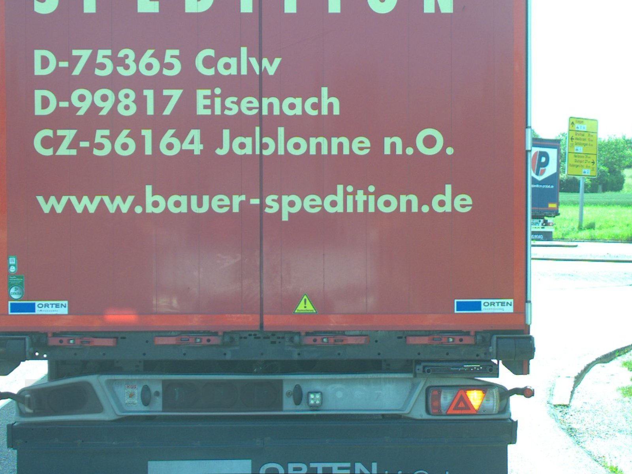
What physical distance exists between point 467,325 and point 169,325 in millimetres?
1386

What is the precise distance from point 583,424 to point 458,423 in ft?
12.7

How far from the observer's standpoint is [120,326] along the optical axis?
6277 mm

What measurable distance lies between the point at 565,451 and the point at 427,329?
106 inches

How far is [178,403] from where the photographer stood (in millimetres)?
6500

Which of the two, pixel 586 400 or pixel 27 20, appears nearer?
pixel 27 20

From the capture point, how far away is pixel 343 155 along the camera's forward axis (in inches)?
255

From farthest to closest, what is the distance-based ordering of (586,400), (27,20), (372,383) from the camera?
1. (586,400)
2. (372,383)
3. (27,20)

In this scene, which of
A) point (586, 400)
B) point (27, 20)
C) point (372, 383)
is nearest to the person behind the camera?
point (27, 20)

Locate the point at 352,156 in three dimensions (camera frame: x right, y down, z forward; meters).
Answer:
(0.18, -0.39, 6.51)

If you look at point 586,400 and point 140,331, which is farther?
point 586,400

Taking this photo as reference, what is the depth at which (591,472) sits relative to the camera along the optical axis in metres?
8.00

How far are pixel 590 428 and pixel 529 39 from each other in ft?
14.3

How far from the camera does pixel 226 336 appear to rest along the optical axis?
6.44 meters

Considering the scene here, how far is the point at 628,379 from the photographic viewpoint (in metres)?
12.6

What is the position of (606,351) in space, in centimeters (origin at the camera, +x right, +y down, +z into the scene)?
(318, 124, 1482)

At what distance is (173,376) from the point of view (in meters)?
7.94

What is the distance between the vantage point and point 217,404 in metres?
6.62

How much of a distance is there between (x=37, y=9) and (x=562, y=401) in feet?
19.8

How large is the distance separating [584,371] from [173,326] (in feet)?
22.0

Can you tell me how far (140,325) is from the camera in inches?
247

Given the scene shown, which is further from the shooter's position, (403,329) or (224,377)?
(224,377)

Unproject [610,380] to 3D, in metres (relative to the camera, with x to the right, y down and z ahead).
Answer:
(2.70, 1.31, 12.43)
